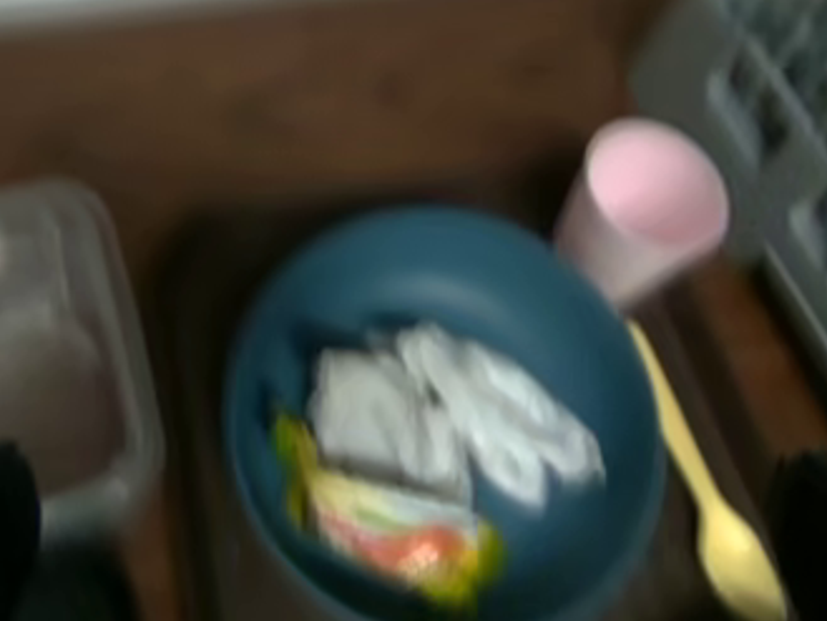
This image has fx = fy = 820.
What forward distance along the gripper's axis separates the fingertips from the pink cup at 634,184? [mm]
335 millimetres.
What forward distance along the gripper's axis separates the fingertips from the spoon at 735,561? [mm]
209 millimetres.
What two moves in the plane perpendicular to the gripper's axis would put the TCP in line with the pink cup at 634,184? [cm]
Aligning the claw with the pink cup at 634,184 in the gripper frame takes 12.6 centimetres to the right and 11.7 centimetres down.
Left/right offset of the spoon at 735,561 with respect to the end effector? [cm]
Roughly 16.3 centimetres to the right for the spoon at 735,561.
